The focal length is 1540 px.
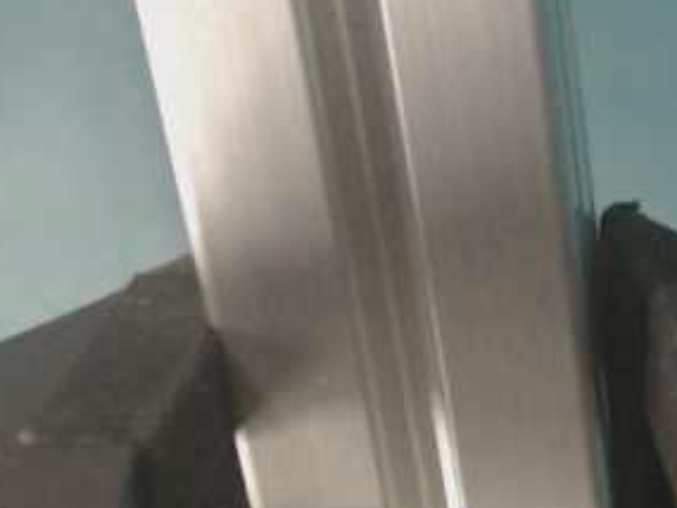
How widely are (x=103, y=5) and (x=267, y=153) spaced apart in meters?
0.39

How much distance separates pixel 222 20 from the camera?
0.373 feet

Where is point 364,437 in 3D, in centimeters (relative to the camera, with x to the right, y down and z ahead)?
(0.2, 1.5, 12.5)

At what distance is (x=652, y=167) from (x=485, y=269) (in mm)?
368

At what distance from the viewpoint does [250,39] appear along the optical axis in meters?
0.11

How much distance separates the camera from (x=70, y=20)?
0.50 metres

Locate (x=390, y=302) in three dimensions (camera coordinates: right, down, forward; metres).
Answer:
(0.004, 0.004, 0.122)

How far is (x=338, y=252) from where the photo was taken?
0.12 m

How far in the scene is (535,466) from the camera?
4.88 inches

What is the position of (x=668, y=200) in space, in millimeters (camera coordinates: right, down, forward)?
(102, -16, 477)

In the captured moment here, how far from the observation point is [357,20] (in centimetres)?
11.3

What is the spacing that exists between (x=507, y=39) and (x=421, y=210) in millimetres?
15

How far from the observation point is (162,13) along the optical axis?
0.375 ft

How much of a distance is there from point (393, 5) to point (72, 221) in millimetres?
425

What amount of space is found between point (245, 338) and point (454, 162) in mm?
22

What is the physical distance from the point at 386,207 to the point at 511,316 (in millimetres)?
13

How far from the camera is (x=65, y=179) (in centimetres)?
52.2

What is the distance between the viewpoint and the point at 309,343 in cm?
12.2
